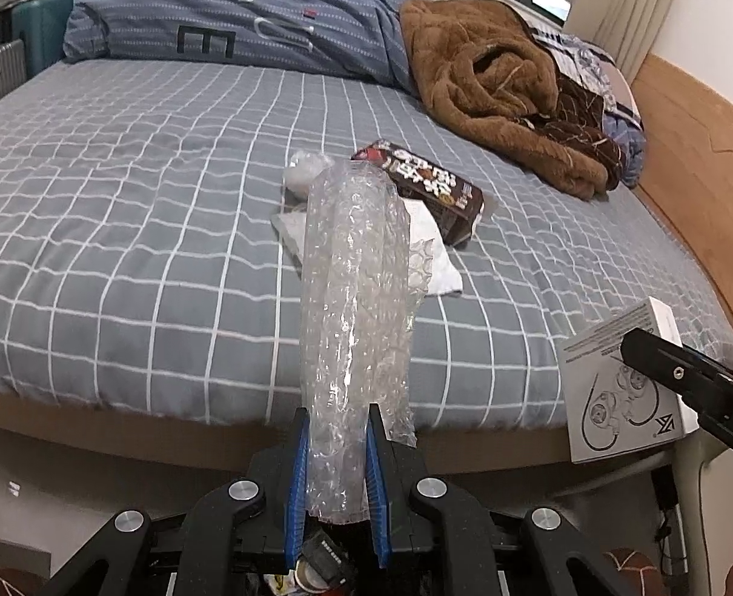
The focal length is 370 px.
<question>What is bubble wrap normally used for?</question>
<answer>It is normally used to cushion and protect fragile items during packing or shipping.</answer>
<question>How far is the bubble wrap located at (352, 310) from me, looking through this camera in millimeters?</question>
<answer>123 mm</answer>
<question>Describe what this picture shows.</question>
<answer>A black gripper with blue-lined jaws holds a strip of clear bubble wrap in front of a bed with a grey checked sheet, where a dark package and a brown blanket also lie, while another black gripper holds a white box at the right.</answer>
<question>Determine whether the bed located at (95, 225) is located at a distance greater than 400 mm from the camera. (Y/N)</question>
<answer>N</answer>
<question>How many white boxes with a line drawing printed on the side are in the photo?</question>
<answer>There is one such white box.</answer>
